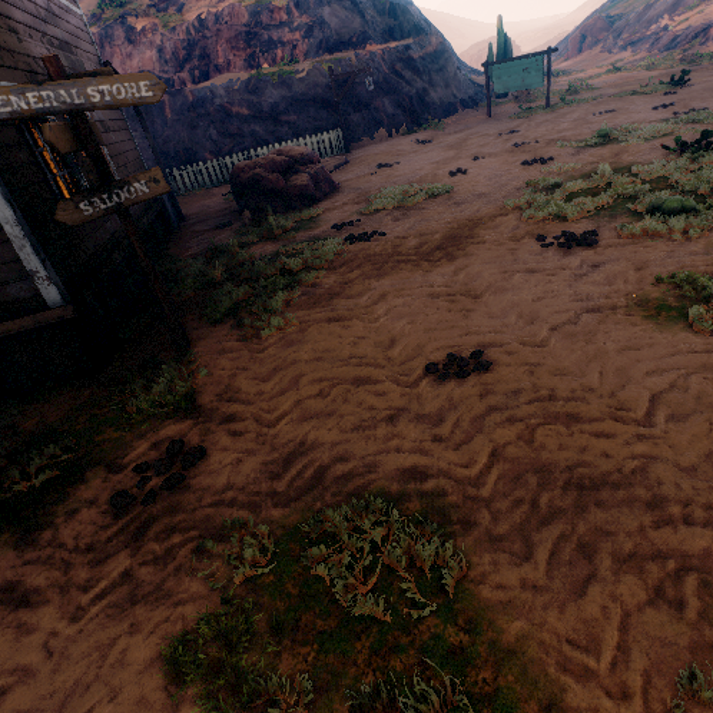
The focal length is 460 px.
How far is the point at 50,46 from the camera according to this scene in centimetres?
779

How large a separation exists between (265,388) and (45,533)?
2.19m

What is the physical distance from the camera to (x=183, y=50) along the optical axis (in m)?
24.1

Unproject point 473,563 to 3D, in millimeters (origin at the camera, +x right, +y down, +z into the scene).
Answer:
(716, 1263, 2755)

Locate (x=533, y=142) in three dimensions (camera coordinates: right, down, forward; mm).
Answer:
(5294, -6365, 13669)

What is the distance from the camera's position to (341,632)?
2564 millimetres

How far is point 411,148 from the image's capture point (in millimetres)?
17351

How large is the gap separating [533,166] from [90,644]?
12.0 meters

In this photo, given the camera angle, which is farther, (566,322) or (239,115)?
(239,115)

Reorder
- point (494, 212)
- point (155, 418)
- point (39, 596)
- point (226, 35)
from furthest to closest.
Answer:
1. point (226, 35)
2. point (494, 212)
3. point (155, 418)
4. point (39, 596)

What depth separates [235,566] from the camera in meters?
3.09

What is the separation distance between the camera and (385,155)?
16.7m

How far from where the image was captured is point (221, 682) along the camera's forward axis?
2.34 m

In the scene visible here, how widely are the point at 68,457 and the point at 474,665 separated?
161 inches

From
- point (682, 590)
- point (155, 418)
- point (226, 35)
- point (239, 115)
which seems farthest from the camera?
point (226, 35)

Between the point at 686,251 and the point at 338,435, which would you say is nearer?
the point at 338,435

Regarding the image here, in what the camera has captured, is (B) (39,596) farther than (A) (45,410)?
No

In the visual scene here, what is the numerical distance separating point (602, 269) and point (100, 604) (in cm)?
622

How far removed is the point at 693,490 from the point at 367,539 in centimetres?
211

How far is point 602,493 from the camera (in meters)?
3.00

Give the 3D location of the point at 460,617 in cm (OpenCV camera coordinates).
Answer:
(58, 145, 251)

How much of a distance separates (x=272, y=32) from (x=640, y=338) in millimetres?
25811

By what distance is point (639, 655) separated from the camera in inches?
85.5
